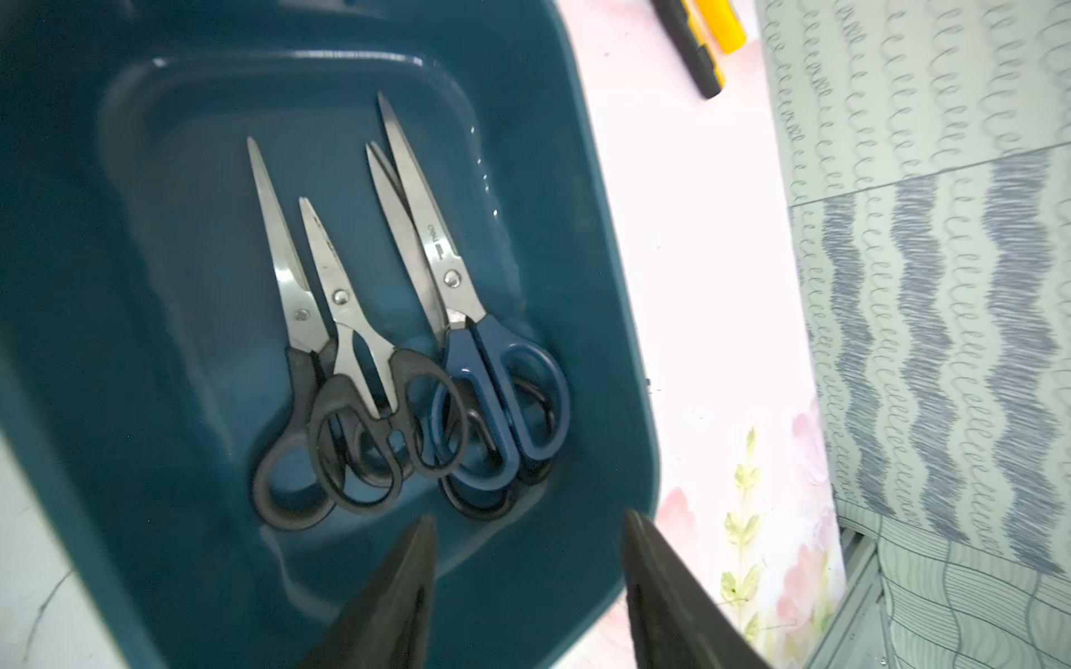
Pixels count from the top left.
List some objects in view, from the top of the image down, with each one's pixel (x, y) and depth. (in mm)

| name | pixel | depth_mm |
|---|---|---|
| black and yellow tool | [685, 29] | 245 |
| blue handled scissors | [479, 349] | 164 |
| dark teal plastic bin | [144, 379] | 114 |
| black handled scissors | [334, 402] | 143 |
| black handled scissors | [509, 496] | 185 |

